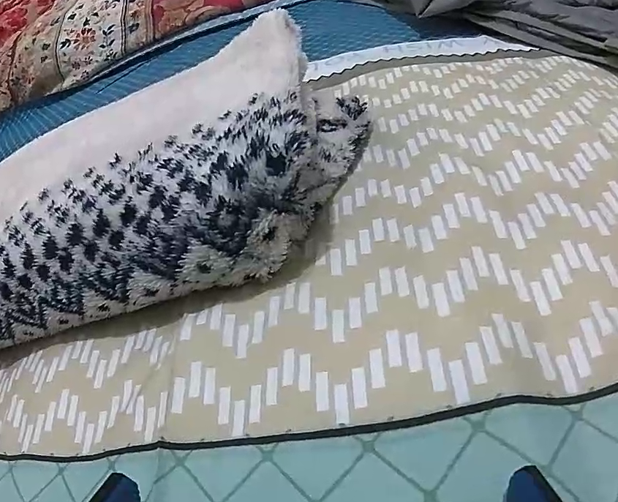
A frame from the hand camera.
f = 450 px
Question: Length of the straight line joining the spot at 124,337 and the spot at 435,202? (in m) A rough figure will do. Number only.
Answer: 0.16

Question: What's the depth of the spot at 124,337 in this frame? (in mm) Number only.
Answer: 208

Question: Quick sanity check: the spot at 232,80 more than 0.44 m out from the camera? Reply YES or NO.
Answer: NO

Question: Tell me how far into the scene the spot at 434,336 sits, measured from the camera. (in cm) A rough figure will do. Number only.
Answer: 15

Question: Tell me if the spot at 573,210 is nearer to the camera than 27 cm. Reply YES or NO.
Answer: YES

